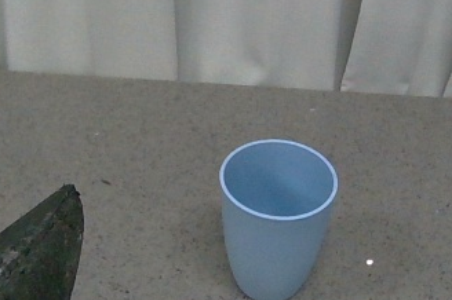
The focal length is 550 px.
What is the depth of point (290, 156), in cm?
40.4
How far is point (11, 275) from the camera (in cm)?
7.5
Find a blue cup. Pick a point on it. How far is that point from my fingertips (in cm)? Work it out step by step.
Where the fingertips would meet: pixel (304, 221), depth ≈ 10.2 cm
Blue cup: pixel (277, 183), depth ≈ 41.7 cm
Ahead = object depth - fingertip depth = 41.7 - 10.2 = 31.5 cm
Right of the fingertips ≈ 0.7 cm
Down from the fingertips ≈ 3.8 cm
Distance = √(ahead² + right² + down²) = √(31.5² + 0.7² + 3.8²) = 31.7 cm
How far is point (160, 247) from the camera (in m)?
0.448
